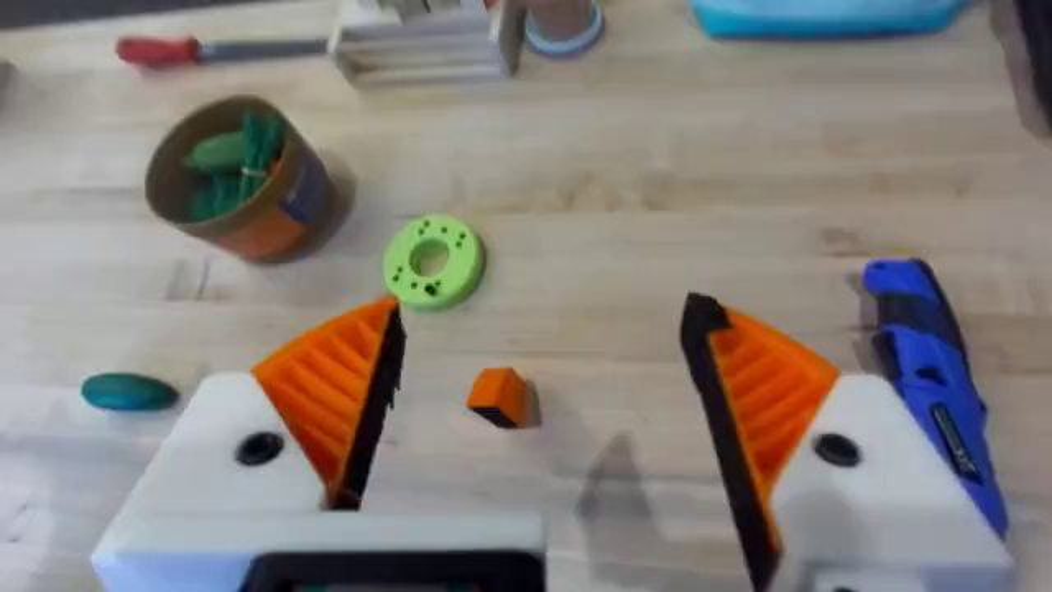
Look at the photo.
distance the bucket seen at <272, 224> to the screwdriver seen at <152, 51> (millimeters)	378
the lime-green disc camera distance (millimeters)	544
closer: the bucket seen at <272, 224> or the screwdriver seen at <152, 51>	bucket
the lime-green disc physical width (millimeters)	91
